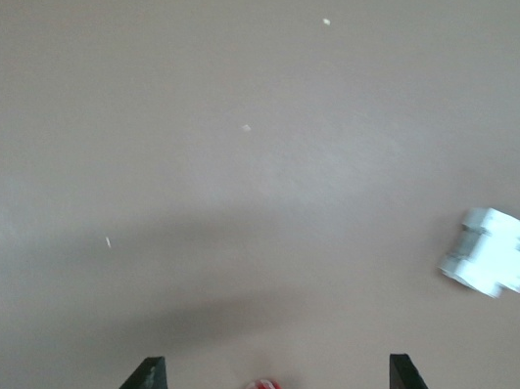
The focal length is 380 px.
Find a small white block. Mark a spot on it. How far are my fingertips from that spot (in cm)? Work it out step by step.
Where the fingertips would meet: at (277, 362), depth ~ 16.4 cm
Small white block: at (492, 253), depth ~ 35.7 cm
Ahead = object depth - fingertip depth = 35.7 - 16.4 = 19.3 cm
Right of the fingertips ~ 19.0 cm
Down from the fingertips ~ -3.2 cm
Straight-line distance = sqrt(ahead**2 + right**2 + down**2) = sqrt(19.3**2 + 19.0**2 + (-3.2)**2) = 27.3 cm
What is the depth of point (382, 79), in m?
0.369
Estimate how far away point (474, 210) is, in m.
0.388
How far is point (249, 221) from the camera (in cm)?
36.3
